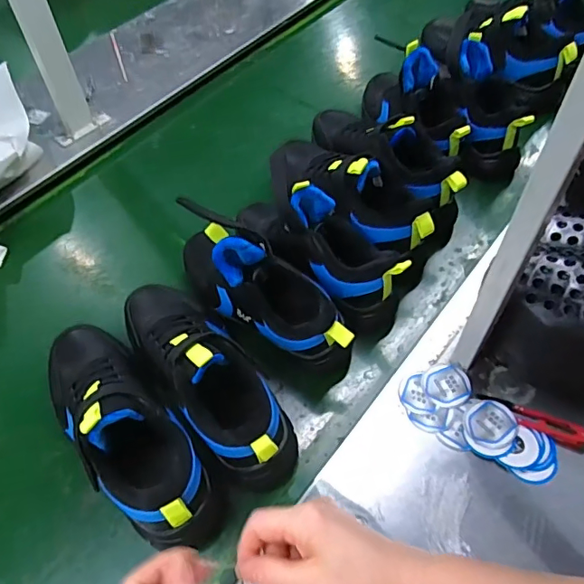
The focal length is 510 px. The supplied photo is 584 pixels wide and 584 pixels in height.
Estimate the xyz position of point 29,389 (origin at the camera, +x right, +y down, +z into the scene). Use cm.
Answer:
(-30.4, 11.3, 58.2)

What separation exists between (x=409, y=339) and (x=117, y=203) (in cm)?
46.3

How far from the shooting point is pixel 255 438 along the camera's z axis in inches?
16.58

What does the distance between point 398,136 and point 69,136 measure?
0.504 meters

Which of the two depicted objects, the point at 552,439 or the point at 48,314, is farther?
the point at 48,314

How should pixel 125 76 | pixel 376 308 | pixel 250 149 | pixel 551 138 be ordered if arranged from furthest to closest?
pixel 125 76, pixel 250 149, pixel 376 308, pixel 551 138

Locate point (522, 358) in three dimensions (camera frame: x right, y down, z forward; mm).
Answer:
(248, 72, 544)

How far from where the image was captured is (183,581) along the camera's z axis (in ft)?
1.100

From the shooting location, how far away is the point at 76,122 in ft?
2.589

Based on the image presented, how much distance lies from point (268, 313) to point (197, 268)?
5.39 inches

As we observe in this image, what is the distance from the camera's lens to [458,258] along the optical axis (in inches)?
26.64

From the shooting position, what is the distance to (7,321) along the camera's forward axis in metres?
0.645

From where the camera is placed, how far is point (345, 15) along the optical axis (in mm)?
1034

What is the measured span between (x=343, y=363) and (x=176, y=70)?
2.032 ft

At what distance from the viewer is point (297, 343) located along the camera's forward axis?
0.519 meters

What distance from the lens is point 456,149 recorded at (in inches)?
27.69

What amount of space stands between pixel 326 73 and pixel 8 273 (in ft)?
2.013

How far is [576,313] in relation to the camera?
463 millimetres

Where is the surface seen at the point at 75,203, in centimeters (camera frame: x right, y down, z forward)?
(-32.1, -13.0, 75.6)

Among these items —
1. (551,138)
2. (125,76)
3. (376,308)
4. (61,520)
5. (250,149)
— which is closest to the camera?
(551,138)

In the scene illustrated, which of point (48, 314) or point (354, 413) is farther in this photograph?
point (48, 314)

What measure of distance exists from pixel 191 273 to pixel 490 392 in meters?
0.370

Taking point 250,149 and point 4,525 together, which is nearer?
point 4,525
